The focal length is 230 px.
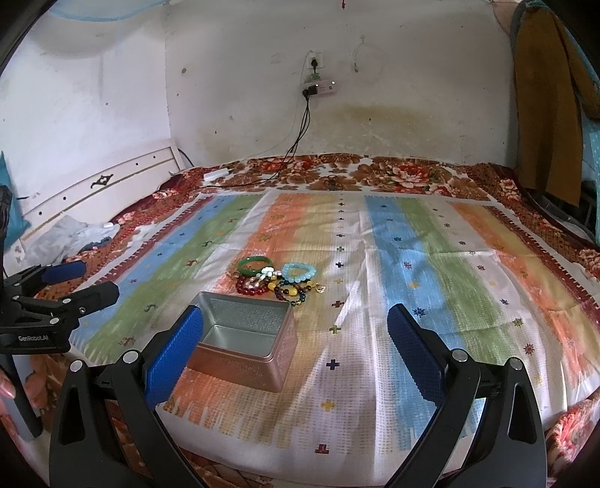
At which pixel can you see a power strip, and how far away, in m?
(318, 89), 0.917 m

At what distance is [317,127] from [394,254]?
0.870 meters

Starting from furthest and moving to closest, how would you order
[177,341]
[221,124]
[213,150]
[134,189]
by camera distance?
[213,150] → [221,124] → [134,189] → [177,341]

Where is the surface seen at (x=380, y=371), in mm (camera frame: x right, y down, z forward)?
(100, 154, 241)

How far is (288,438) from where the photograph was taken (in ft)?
0.564

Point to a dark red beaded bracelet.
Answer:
(250,286)

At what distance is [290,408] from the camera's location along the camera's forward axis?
0.671 ft

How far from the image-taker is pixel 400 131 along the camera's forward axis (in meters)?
0.969

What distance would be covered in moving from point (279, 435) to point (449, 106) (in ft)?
4.424

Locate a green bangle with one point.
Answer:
[255,264]

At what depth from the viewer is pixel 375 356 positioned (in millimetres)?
259

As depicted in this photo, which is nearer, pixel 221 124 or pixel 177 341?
pixel 177 341

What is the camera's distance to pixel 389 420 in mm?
177

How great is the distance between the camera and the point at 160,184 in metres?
1.123

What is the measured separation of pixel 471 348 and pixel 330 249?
34.8 centimetres

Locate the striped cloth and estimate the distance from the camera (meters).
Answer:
[412, 270], 0.408 meters

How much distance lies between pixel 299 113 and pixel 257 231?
77.1 centimetres

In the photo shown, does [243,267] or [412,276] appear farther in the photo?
[243,267]

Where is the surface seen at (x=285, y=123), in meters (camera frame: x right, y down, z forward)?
(-0.070, -0.635, 1.078)

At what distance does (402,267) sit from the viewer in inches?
16.45

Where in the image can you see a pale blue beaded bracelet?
(298,271)

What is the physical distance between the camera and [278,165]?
44.74 inches

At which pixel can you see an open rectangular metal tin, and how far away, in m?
[243,340], 0.302 m
